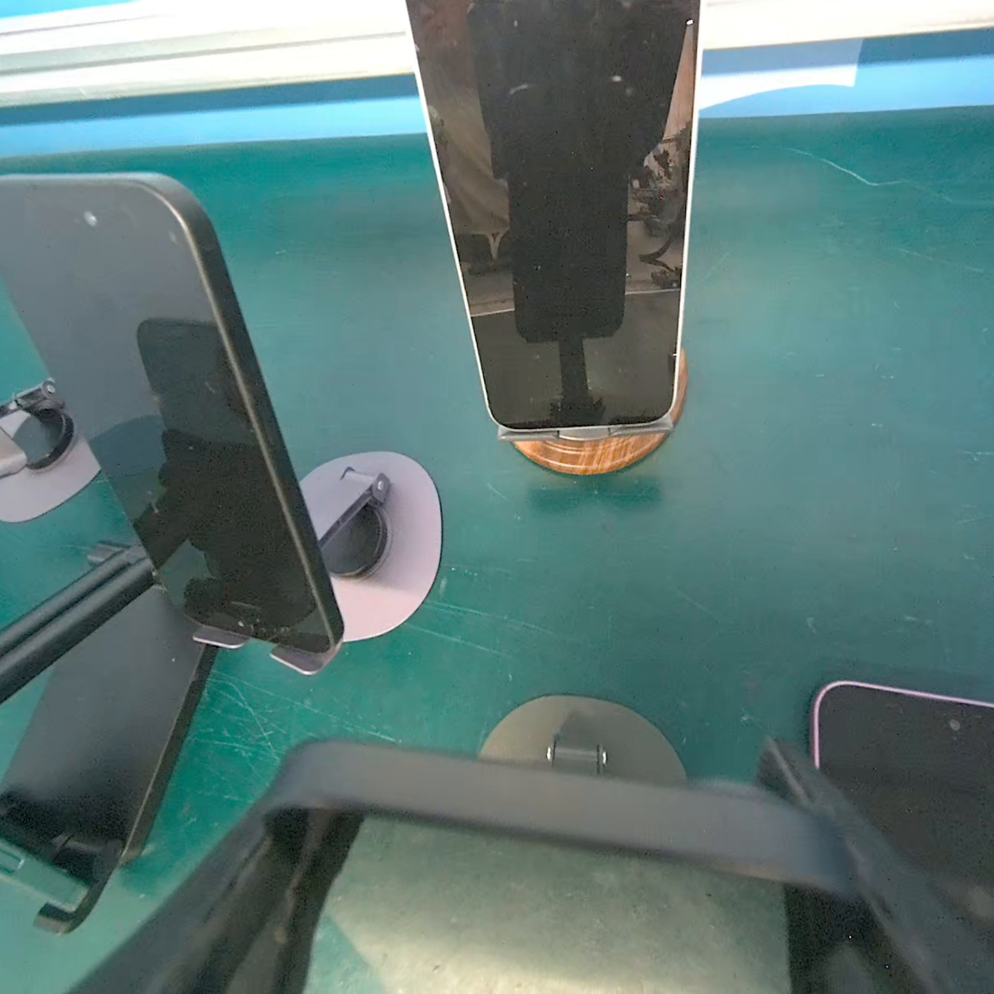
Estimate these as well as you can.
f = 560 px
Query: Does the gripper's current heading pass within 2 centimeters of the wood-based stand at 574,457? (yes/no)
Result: no
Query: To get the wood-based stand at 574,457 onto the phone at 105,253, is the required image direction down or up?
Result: up
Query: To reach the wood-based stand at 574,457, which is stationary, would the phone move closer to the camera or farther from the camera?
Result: farther
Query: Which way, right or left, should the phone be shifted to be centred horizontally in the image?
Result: right
